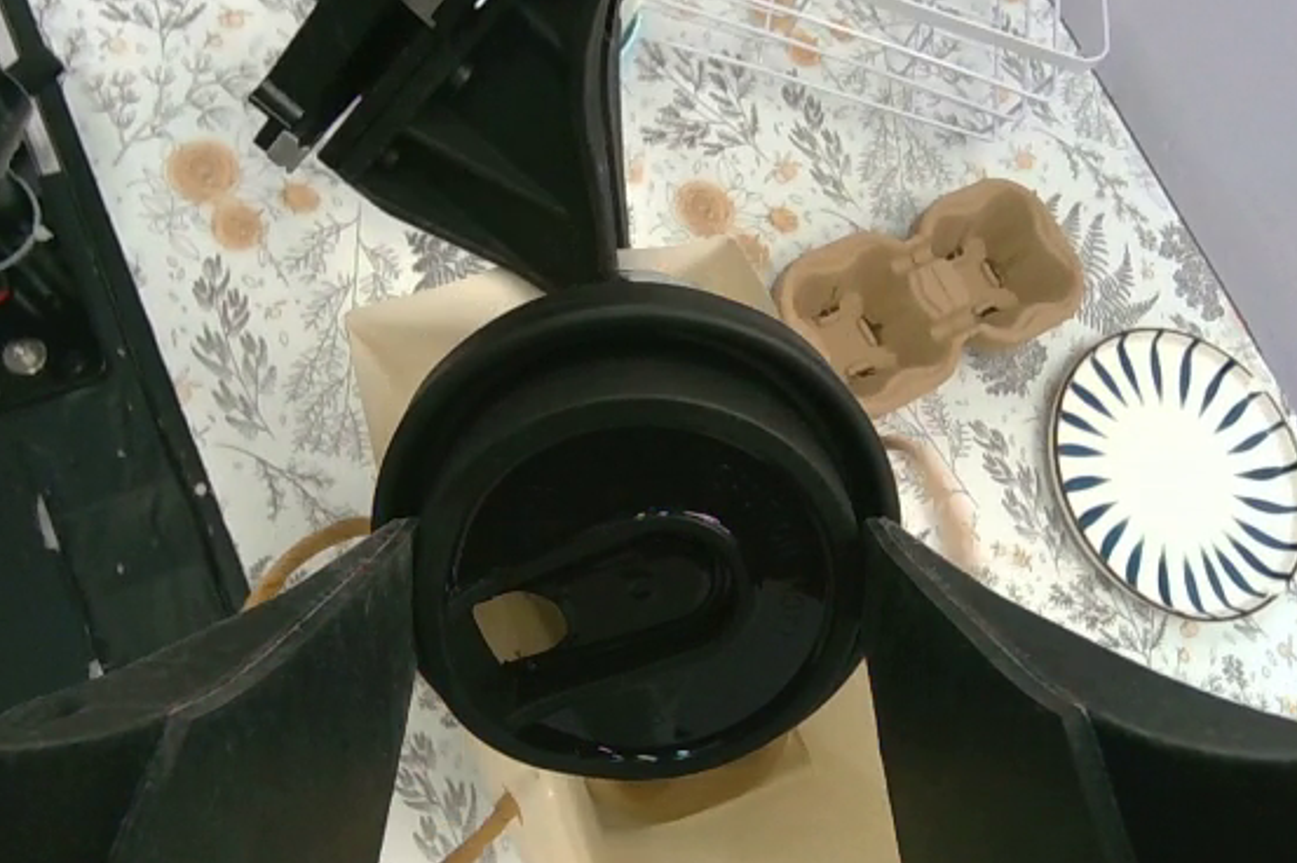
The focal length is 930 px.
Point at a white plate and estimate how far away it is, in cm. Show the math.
Location: (1180, 481)
Edges: (1099, 344), (1260, 603)
Span in the image = sqrt((1260 - 1099)^2 + (603 - 344)^2) = 305 px
True span ≈ 20.1 cm
Depth = focal length * true span / span in the image = 930 * 20.1 / 305 = 61.3 cm
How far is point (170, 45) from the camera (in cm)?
55.0
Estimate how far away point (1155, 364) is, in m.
0.647
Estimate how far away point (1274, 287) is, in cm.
68.2
